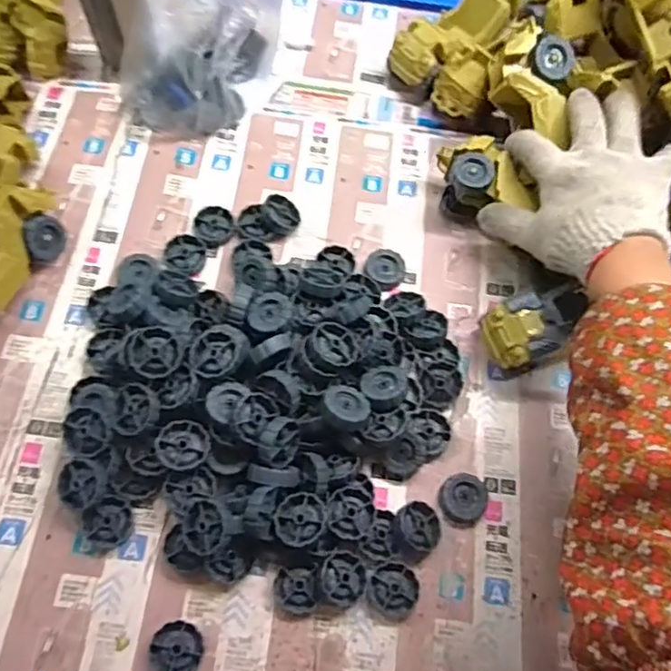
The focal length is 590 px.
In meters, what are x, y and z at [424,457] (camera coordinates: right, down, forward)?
(0.073, 0.100, 0.480)

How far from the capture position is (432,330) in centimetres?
53.2

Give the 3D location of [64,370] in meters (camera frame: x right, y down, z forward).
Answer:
(-0.235, 0.031, 0.510)

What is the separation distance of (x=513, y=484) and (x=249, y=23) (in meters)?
0.475

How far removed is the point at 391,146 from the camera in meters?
0.638

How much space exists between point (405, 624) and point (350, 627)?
0.042 metres

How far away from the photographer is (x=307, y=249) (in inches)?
22.76

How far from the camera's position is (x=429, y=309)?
0.558 m

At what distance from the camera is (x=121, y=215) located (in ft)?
1.901

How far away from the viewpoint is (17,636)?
0.421 m

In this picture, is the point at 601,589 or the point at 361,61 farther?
the point at 361,61

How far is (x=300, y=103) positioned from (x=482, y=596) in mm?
521

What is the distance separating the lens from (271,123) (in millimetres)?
643

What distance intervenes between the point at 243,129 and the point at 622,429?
47.9 cm

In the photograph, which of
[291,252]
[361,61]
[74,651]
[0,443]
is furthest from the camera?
[361,61]

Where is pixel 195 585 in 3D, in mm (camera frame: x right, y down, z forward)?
(-108, 193, 443)

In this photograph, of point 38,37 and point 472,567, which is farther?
point 38,37

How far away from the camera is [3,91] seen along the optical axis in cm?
59.3

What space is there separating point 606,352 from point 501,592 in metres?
0.208

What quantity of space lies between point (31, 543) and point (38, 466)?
61mm

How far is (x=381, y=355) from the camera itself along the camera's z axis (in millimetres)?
501

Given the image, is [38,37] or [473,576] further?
[38,37]

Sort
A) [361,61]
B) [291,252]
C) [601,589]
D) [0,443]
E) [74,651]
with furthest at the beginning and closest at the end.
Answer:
[361,61] > [291,252] > [0,443] > [74,651] > [601,589]
